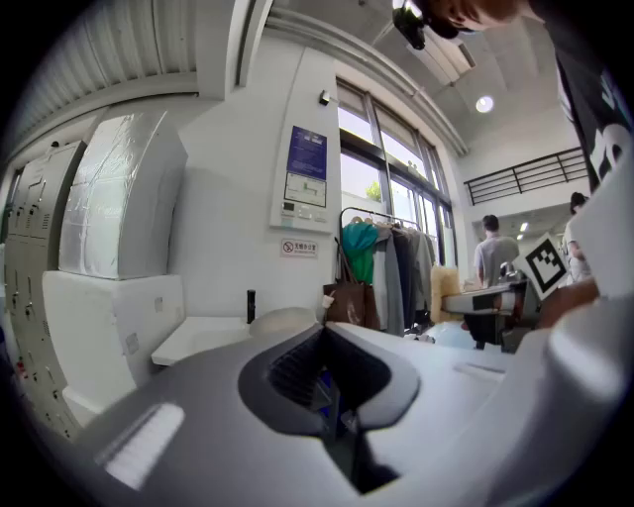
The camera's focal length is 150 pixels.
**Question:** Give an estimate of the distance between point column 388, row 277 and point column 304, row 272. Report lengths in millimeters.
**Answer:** 537 millimetres

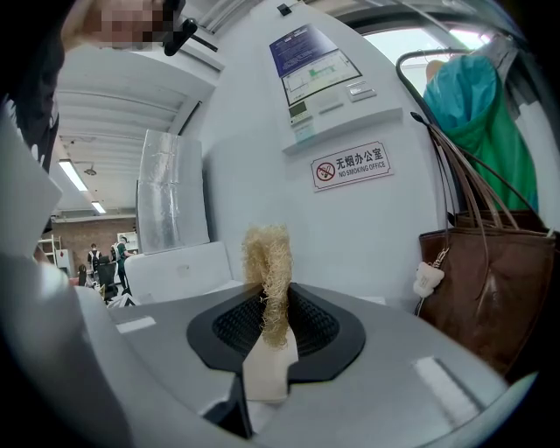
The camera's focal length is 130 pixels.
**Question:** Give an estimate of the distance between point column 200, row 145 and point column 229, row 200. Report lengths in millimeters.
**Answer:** 469 millimetres

